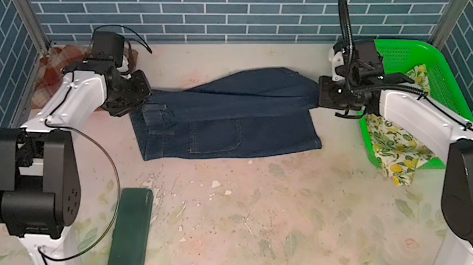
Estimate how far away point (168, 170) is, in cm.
97.0
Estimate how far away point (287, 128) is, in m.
1.048
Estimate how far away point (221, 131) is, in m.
1.034
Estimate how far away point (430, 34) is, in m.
1.267
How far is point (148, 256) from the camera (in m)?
0.849
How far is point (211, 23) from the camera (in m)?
1.225
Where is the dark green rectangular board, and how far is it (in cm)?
(129, 238), 85.1 cm
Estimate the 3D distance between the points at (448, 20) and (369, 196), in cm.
60.1
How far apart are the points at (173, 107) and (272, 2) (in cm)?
43.1
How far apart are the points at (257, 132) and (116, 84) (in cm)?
42.5
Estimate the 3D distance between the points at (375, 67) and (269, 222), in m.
0.402
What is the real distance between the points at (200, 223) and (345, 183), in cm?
34.6
